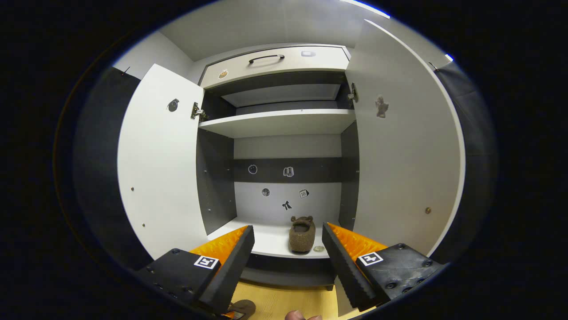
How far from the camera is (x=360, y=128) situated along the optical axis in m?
0.30

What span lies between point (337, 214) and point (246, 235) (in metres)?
0.58

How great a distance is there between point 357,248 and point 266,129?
0.51 m

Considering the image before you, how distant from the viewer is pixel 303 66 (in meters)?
0.32

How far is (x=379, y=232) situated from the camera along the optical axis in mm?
190

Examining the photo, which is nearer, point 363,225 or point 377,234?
point 377,234

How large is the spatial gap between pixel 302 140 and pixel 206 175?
0.43m

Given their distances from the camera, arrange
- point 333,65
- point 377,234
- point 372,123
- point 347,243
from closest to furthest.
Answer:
1. point 347,243
2. point 377,234
3. point 372,123
4. point 333,65

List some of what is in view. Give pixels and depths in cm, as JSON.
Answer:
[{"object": "drawer", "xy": [275, 60], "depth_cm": 33.1}, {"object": "shelf", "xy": [270, 242], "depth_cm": 43.4}]

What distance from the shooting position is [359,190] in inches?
12.80

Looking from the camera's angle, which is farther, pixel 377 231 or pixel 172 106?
pixel 172 106

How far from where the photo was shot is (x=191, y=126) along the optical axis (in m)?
0.35

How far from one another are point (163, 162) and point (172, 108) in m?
0.16

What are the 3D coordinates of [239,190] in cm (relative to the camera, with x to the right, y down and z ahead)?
(-22.7, 15.5, 67.4)

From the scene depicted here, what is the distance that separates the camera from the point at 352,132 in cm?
39.9

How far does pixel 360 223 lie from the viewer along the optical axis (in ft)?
0.94

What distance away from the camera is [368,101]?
0.23 m

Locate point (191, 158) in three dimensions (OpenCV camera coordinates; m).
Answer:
(-0.285, -0.016, 0.365)
